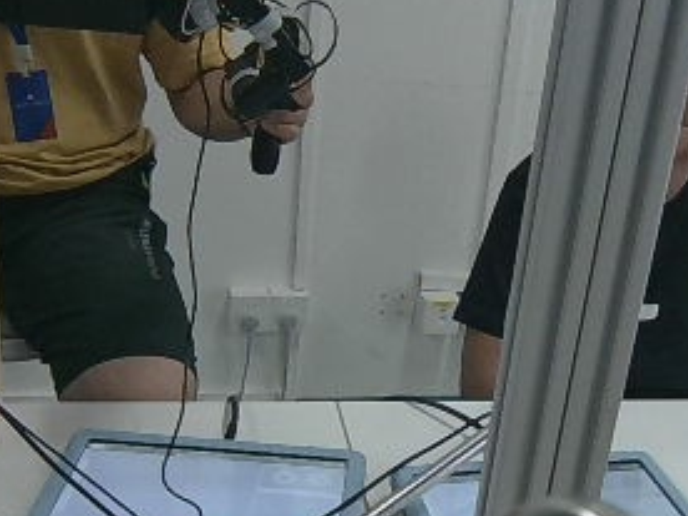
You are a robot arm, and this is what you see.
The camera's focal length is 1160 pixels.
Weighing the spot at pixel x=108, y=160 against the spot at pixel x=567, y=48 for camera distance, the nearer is the spot at pixel x=567, y=48.
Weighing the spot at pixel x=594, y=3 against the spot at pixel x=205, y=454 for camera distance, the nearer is the spot at pixel x=594, y=3.
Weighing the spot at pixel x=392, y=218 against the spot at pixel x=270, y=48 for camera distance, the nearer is the spot at pixel x=270, y=48.
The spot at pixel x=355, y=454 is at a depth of 1.20 m.
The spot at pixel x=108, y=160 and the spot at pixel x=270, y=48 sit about 0.55 m from each other.
